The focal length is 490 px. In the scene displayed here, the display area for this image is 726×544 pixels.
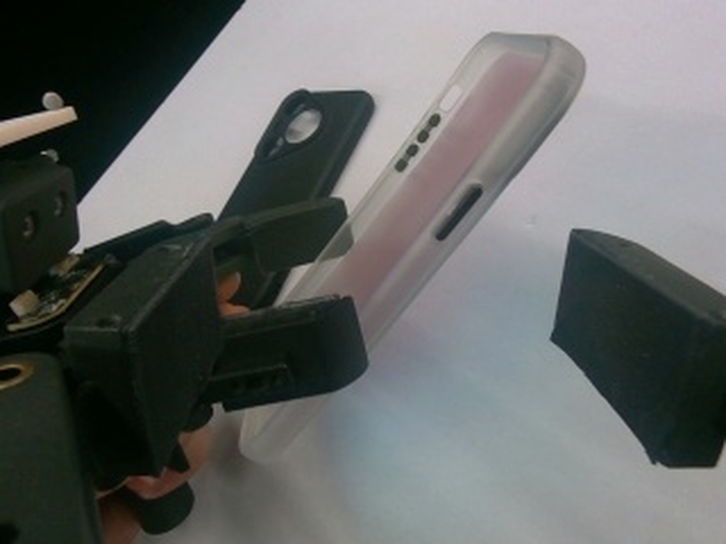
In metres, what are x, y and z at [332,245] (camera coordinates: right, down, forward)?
(-0.012, -0.010, 0.197)

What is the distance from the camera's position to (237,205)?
1.071 feet

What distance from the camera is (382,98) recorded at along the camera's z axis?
32.2cm

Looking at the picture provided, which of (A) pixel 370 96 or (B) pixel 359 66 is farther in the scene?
(B) pixel 359 66

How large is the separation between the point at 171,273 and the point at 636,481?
0.531 ft

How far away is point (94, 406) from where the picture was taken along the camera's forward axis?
69 millimetres

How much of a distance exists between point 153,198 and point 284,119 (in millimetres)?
141

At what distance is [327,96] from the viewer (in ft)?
1.088

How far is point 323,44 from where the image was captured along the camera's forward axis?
38.8 centimetres

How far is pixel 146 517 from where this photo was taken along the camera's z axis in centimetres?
20.9

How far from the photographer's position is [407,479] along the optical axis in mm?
200

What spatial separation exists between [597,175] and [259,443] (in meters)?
0.182

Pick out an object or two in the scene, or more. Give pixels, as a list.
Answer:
- case (441, 191)

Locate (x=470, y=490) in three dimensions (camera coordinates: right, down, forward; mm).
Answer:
(41, 83, 186)

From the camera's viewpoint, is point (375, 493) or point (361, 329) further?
point (375, 493)

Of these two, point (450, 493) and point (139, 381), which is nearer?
point (139, 381)

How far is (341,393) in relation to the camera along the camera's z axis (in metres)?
0.234

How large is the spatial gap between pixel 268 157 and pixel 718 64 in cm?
24.7
